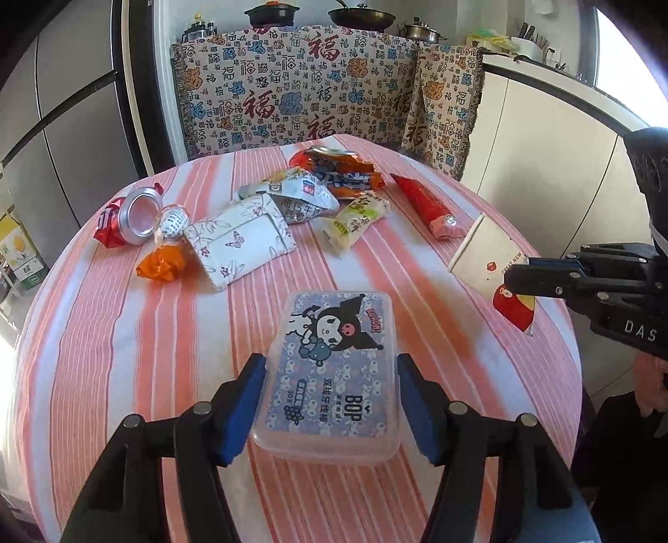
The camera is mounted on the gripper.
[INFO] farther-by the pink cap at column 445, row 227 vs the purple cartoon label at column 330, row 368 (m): 0.128
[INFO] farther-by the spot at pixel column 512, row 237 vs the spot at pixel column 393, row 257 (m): 0.036
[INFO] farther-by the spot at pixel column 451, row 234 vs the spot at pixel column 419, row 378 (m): 0.143
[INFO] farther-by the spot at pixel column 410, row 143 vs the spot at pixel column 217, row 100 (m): 0.280
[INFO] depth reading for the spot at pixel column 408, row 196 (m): 0.270
